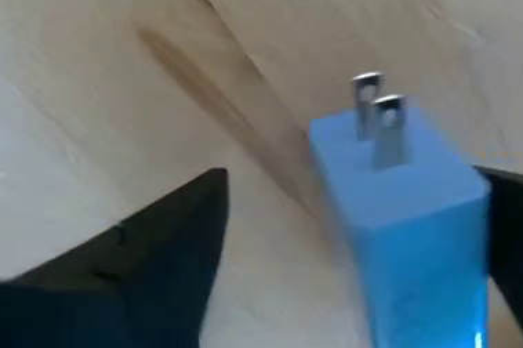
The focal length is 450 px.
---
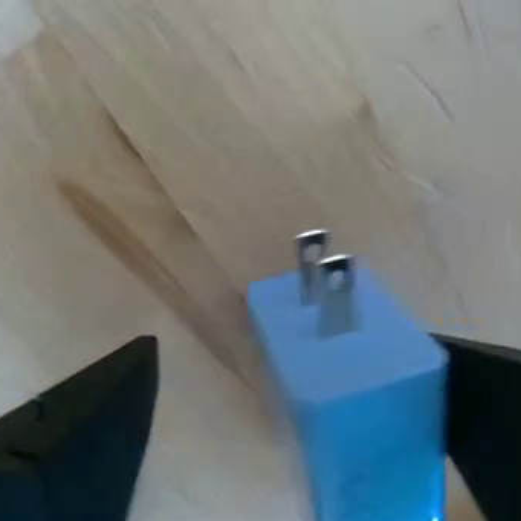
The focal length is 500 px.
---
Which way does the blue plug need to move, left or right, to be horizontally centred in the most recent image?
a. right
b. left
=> b
